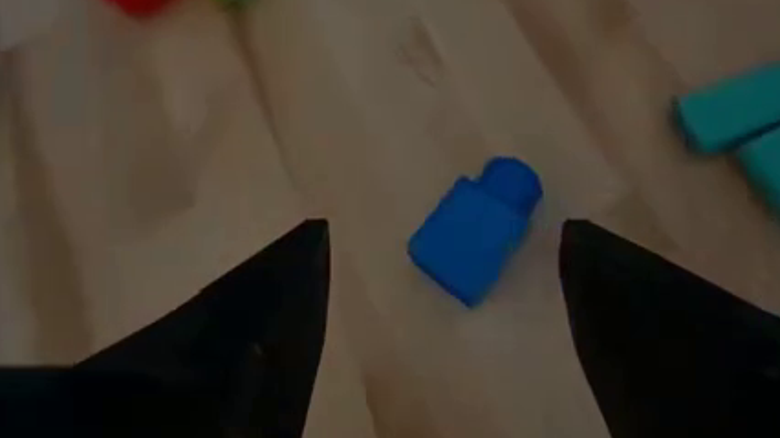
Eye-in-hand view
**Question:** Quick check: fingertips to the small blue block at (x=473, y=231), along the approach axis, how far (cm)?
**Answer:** 11.2 cm

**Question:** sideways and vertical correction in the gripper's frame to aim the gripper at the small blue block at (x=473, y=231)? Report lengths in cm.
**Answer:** right by 1.8 cm; down by 5.6 cm

